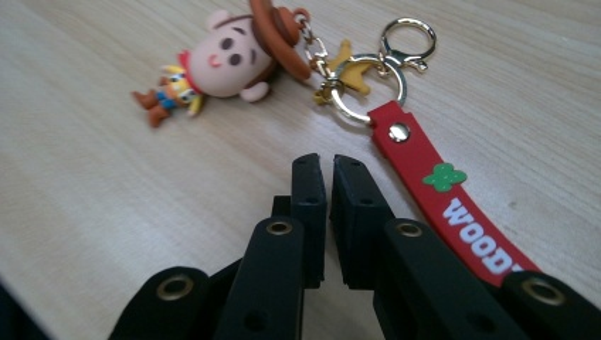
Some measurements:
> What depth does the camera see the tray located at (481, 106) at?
I can't see the tray here.
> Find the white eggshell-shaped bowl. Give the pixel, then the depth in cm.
I'd need a view that shows the white eggshell-shaped bowl, and this one doesn't.
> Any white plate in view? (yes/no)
No.
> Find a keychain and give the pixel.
(298, 64)
